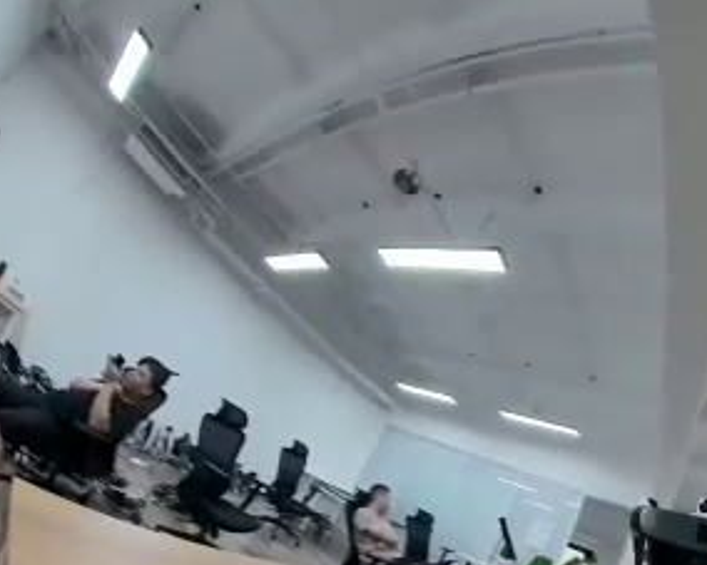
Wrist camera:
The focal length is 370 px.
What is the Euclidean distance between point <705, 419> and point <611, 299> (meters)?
2.30 meters
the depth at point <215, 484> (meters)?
2.58 meters
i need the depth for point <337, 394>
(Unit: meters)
6.76 meters
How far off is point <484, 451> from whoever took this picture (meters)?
5.41 meters
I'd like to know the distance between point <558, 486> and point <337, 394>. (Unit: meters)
4.16 meters
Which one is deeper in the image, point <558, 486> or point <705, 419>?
Point <558, 486>
